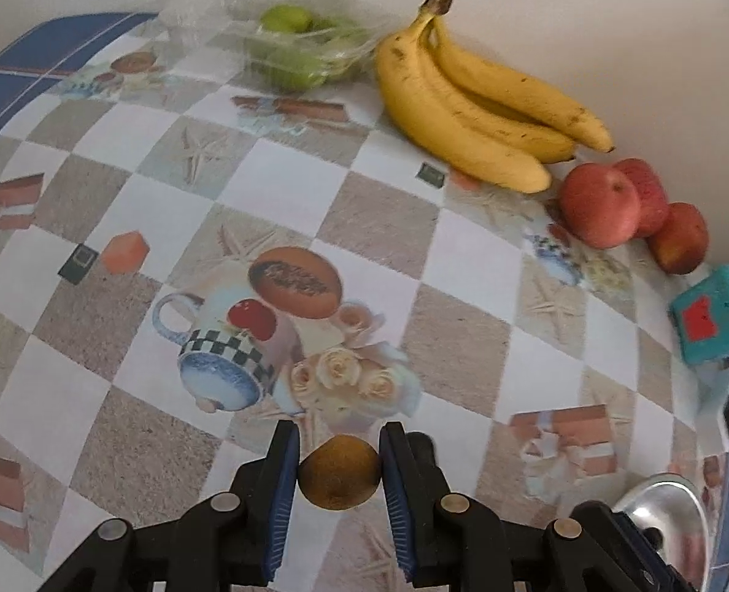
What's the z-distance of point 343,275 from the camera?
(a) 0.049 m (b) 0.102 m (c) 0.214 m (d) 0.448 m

(c) 0.214 m

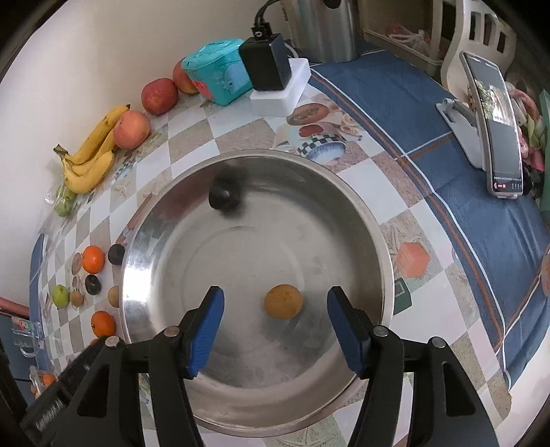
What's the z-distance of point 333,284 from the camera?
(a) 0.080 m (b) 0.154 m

(b) 0.154 m

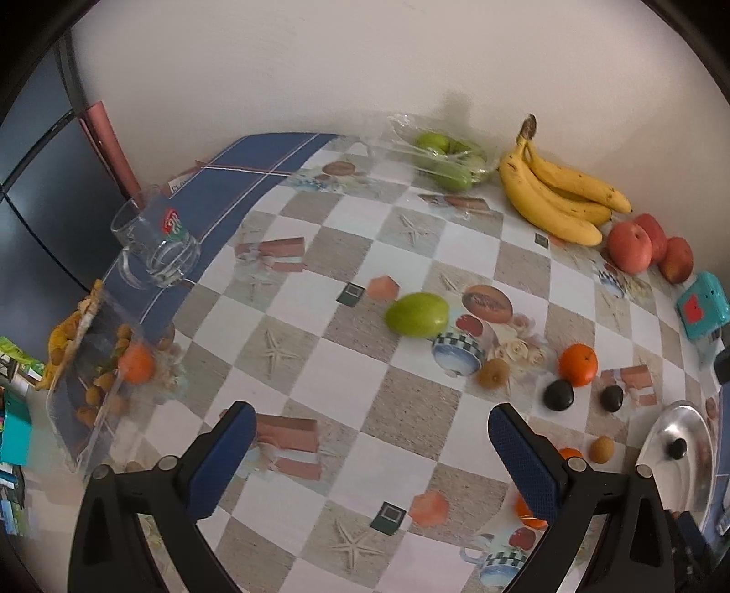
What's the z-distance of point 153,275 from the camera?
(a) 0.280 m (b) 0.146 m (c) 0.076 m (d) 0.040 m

(a) 0.280 m

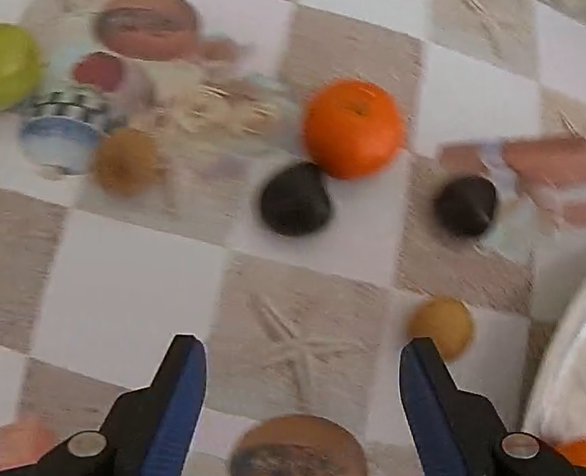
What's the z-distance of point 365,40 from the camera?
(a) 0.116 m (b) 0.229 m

(b) 0.229 m

